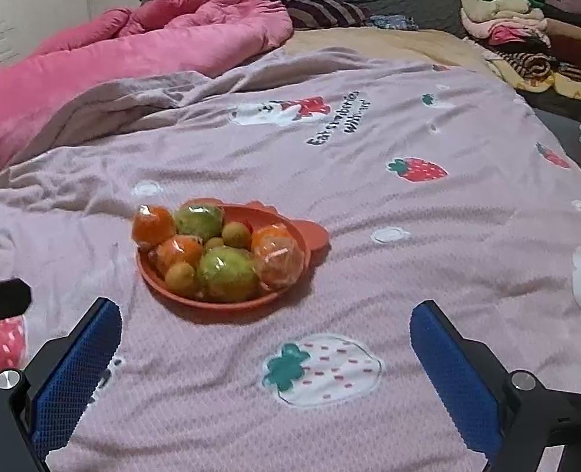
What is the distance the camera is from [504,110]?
60.2cm

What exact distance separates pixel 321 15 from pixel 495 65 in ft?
2.731

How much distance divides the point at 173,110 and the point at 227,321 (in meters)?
0.426

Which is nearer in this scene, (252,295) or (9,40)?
(252,295)

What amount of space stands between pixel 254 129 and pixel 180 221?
9.56 inches

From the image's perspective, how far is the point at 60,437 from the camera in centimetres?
6.3

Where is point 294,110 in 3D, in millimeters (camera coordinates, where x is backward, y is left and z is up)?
(-576, -7, 207)

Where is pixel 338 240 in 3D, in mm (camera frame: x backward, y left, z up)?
(-323, -43, -4)

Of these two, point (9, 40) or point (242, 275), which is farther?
point (9, 40)

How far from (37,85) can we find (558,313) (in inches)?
30.81

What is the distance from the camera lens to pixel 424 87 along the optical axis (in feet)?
2.255

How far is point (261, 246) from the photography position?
267 millimetres

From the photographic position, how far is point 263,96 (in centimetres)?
63.3

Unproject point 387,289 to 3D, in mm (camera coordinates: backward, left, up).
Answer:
(-274, -76, -42)

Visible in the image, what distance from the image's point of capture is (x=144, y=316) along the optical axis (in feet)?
0.874

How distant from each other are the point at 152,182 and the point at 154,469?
31.5 cm

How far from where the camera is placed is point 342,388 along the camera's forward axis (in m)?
0.219

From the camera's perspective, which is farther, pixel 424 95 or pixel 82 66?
pixel 424 95

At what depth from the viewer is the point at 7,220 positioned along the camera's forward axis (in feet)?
1.125

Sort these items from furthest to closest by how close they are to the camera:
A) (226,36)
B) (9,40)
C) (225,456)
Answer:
(9,40) > (226,36) > (225,456)

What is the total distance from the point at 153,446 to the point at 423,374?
0.588ft

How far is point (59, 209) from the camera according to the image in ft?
1.243

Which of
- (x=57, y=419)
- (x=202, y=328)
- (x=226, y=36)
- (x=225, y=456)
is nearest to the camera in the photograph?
(x=57, y=419)
